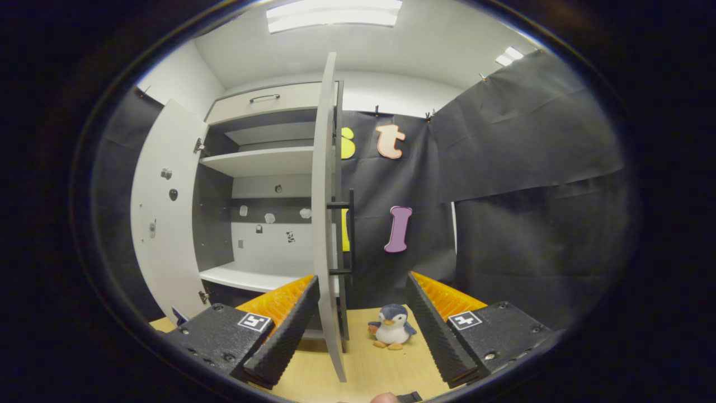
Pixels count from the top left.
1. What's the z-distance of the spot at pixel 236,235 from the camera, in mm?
That's 680 mm.
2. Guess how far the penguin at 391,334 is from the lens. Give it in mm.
Close to 480 mm.
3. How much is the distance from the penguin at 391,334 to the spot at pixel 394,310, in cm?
That's roughly 11.4 cm.
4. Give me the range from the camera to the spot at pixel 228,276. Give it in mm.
Roughly 465 mm from the viewpoint.
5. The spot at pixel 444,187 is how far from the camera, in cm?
Close to 95.5 cm.
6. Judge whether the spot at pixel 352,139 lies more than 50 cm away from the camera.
yep
